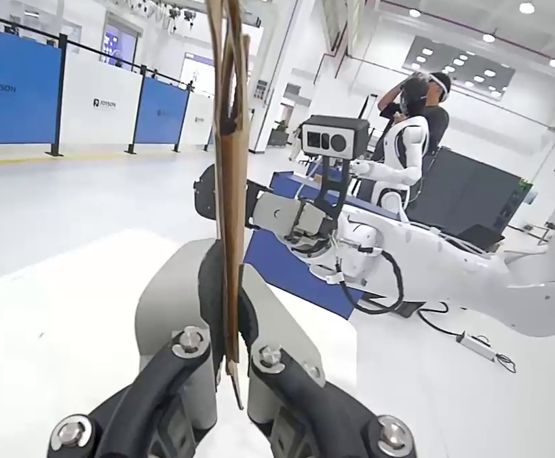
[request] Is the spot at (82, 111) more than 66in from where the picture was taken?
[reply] yes
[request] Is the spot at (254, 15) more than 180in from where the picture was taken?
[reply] yes
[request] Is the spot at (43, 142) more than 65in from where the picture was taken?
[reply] yes
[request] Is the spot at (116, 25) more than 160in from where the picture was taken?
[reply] yes
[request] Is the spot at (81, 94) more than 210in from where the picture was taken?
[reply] no
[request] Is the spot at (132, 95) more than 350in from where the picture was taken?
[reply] no
